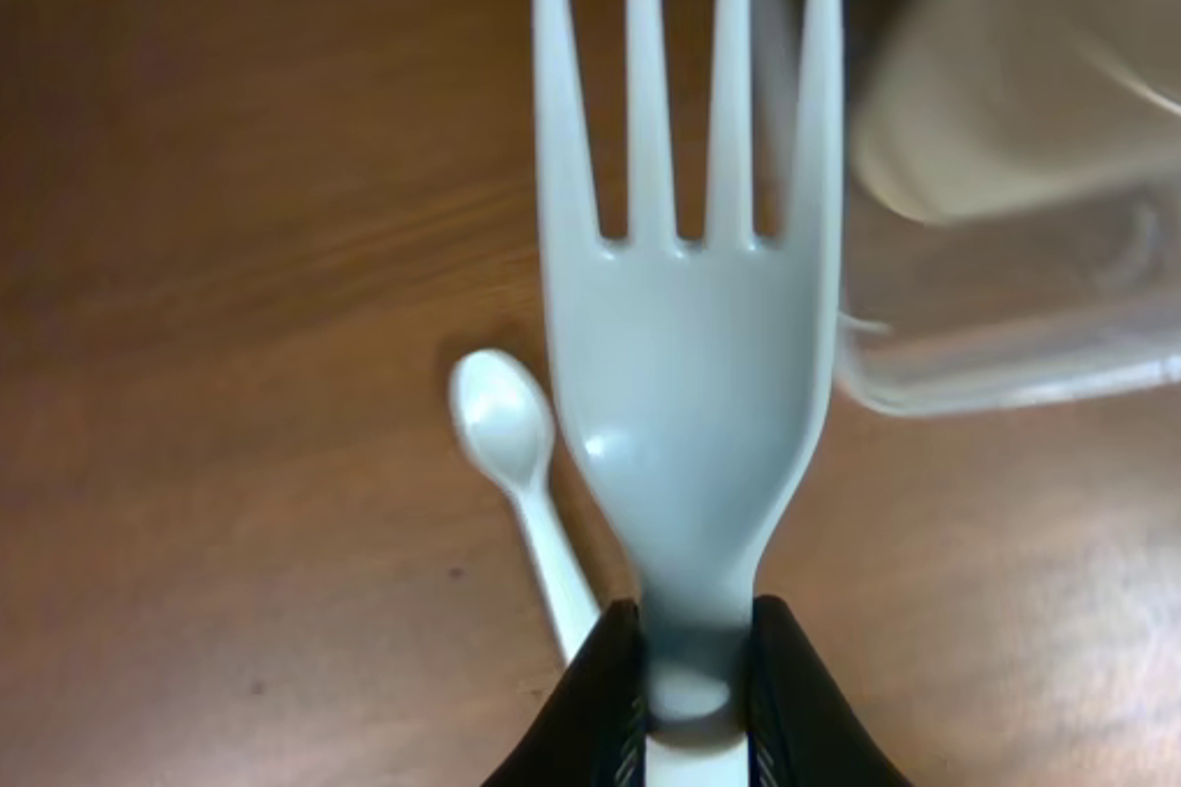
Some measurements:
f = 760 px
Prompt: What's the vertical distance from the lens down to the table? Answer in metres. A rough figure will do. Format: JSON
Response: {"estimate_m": 0.30}

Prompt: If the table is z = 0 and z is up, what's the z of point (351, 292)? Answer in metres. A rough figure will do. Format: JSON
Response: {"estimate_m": 0.00}

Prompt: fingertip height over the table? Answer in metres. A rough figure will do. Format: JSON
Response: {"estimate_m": 0.21}

